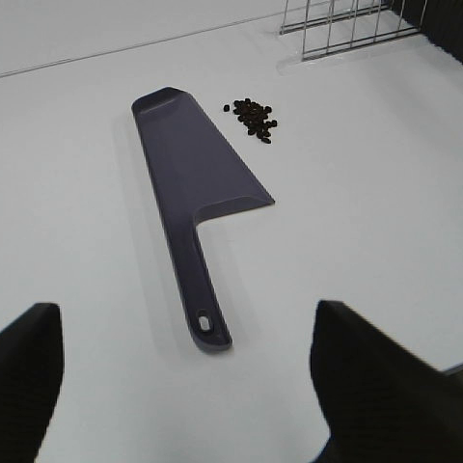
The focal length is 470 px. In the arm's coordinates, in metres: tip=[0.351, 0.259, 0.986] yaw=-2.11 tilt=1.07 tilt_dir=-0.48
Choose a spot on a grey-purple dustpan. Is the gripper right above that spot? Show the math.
Grey-purple dustpan: pixel (193, 177)
Going straight down, the gripper lands: below the picture
Offset right in the picture ≈ -0.012 m
Offset up in the picture ≈ 0.305 m
Picture right, in the arm's axes = (cos(yaw), sin(yaw)) = (cos(-2.11), sin(-2.11)) = (-0.513, -0.858)
Picture up, in the arm's axes = (-sin(yaw), cos(yaw)) = (0.858, -0.513)
Move = offset right × picture right + offset up × picture up = -0.012 × (-0.513, -0.858) + 0.305 × (0.858, -0.513) = (0.268, -0.146) m
Target = tip + move = (0.351, 0.259) + (0.268, -0.146) = (0.619, 0.113) m
Length of the move = √(0.268² + (-0.146)²) = 0.305 m
Lined up (within 0.02 m)? 0.305 ≥ 0.02, so no
